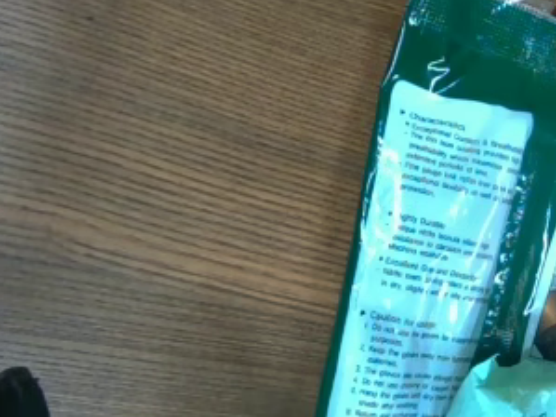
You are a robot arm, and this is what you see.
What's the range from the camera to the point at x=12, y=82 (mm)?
Approximately 194 millimetres
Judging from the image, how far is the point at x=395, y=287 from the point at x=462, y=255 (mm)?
Approximately 26 millimetres
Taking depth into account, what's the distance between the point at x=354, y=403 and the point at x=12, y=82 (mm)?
Approximately 144 millimetres
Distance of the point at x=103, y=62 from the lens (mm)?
Approximately 196 millimetres
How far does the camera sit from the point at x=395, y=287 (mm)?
Approximately 194 millimetres
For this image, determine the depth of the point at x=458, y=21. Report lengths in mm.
Approximately 195 millimetres
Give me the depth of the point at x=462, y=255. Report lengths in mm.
Approximately 197 millimetres
